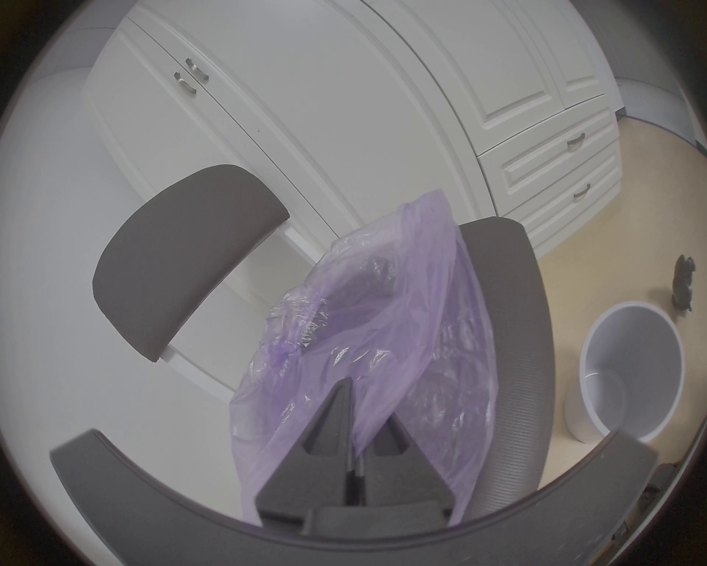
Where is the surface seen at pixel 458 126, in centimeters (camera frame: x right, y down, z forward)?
(23.7, -35.3, 31.7)

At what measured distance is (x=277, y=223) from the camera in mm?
377

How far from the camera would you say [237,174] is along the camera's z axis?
0.325 meters

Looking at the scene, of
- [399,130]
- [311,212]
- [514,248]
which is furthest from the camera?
[311,212]

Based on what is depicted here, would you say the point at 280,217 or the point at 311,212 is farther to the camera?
the point at 311,212

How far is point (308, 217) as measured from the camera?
45.3 cm

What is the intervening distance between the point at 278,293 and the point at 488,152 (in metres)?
0.708

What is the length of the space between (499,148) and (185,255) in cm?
69.4

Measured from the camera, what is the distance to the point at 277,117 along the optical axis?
31.3cm

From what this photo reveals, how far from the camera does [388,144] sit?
1.161ft

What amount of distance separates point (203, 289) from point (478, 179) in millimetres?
629

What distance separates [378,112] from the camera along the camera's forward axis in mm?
313

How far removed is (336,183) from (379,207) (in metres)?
0.117

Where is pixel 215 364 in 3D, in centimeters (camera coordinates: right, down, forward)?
(-49.9, 29.1, 56.9)

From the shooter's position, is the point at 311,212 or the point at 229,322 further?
the point at 229,322

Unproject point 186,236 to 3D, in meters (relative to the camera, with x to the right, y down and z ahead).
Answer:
(-0.275, -0.079, 0.248)

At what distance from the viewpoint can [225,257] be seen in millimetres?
292

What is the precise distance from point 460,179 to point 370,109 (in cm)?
26.2

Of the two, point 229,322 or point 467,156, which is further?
point 229,322

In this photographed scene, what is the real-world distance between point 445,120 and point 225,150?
1.674ft

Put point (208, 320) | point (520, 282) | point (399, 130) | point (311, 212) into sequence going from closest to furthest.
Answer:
point (520, 282) → point (399, 130) → point (311, 212) → point (208, 320)

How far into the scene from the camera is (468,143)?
33.7 centimetres

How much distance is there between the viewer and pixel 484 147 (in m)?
0.338
